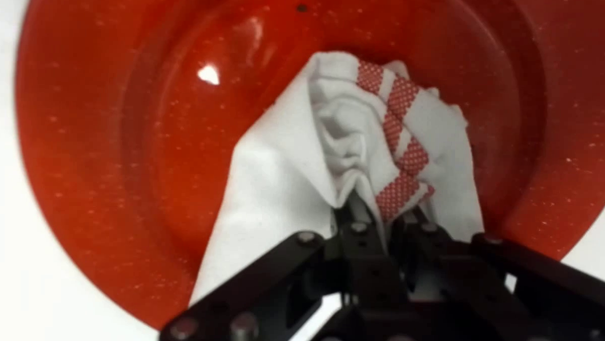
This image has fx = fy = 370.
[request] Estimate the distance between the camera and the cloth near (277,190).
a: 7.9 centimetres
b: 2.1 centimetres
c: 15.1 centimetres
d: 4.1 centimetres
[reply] c
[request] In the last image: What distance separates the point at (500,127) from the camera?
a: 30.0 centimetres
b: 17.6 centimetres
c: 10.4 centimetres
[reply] b
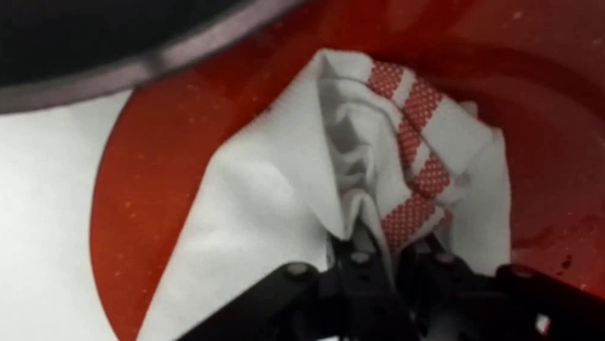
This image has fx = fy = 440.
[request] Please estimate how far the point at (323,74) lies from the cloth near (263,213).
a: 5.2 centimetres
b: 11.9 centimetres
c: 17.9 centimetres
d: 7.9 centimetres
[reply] a
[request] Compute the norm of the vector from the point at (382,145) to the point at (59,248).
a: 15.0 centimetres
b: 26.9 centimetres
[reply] a
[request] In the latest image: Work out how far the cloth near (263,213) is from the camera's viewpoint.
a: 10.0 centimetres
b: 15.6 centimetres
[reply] b
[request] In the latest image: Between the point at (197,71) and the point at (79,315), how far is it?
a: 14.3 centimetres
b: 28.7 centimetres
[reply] a
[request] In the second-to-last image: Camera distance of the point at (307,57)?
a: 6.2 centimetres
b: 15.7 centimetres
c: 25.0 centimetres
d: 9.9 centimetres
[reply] b
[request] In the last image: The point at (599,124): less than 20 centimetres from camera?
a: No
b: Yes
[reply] b
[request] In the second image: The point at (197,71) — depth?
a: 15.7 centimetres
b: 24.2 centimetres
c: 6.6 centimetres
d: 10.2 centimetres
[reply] a
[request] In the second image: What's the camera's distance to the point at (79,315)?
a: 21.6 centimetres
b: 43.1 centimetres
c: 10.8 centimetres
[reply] a
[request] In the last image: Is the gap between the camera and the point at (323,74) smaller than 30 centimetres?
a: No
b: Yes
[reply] b
